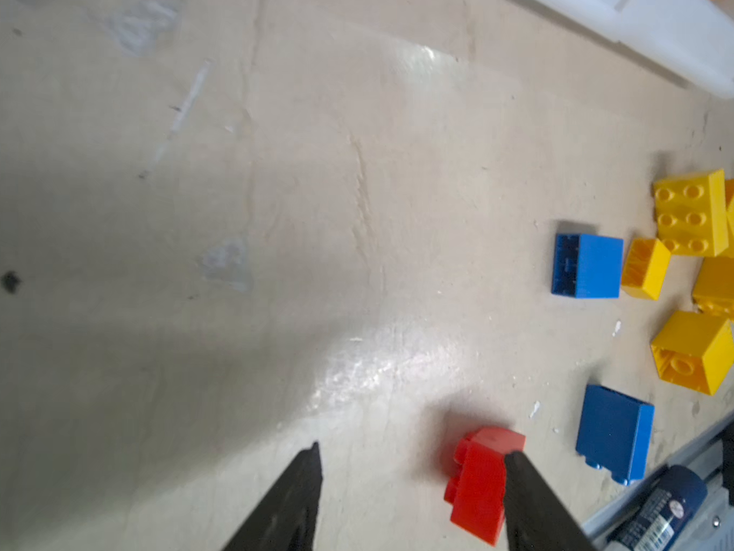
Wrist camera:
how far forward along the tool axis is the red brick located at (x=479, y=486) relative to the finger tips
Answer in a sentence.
Moving straight along its axis, the tool tip reaches the level of the red brick located at (x=479, y=486) after 0.033 metres.
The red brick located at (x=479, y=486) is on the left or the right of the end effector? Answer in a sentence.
Relative to the end effector, the red brick located at (x=479, y=486) falls on the right.
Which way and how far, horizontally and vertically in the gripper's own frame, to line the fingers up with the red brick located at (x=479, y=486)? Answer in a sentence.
To center the red brick located at (x=479, y=486) on the tool axis, the gripper moves 0.028 metres to the right and 0.054 metres down.
